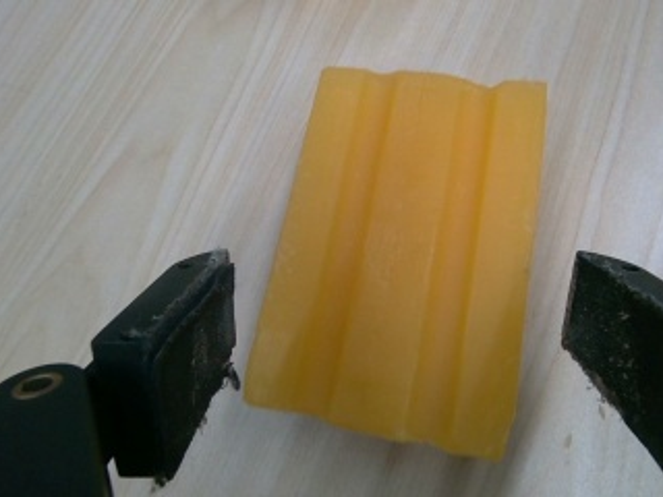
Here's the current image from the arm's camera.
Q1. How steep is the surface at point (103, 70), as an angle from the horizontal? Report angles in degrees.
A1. 0°

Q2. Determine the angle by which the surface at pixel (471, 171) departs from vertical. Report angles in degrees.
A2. 87°

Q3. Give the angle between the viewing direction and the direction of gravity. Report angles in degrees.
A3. 20°

